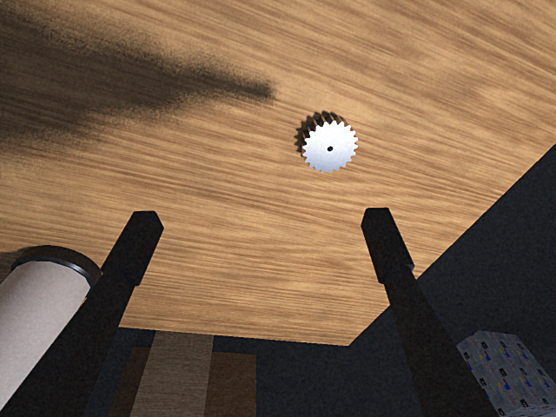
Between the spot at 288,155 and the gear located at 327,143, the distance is 1.7 in.
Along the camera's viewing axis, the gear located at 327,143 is 9.0 in out.
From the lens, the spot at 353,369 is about 88.4 in away.
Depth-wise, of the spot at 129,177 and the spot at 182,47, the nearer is the spot at 182,47.
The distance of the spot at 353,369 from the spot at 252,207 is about 99.2 in.
